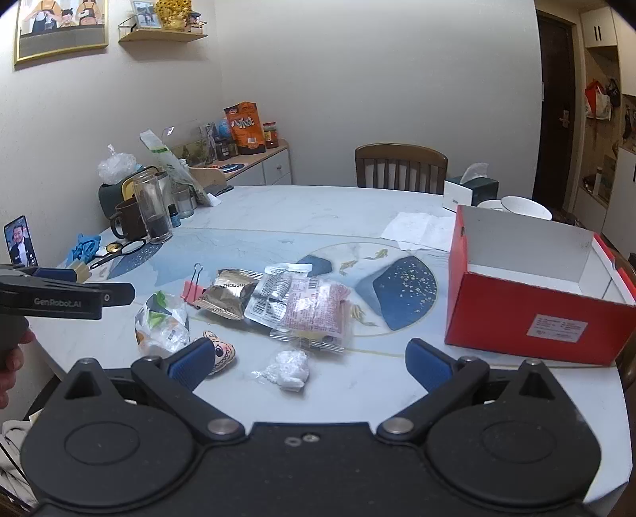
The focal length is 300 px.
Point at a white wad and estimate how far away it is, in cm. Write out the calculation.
Location: (289, 370)
Endpoints: (276, 384), (290, 349)
Apparent size = √((290 - 276)² + (384 - 349)²) = 38 px
True size ≈ 4.2 cm
Distance from the camera = focal length · true size / apparent size = 300 · 4.2 / 38 = 33.2 cm
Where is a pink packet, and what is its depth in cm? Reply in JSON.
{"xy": [318, 310], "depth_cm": 33.1}
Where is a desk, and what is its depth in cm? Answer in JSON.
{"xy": [301, 206], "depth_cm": 75.4}
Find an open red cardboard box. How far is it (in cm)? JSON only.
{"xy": [532, 314], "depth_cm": 26.0}
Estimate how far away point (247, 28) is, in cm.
112.6
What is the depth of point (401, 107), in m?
1.179
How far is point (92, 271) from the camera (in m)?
0.588
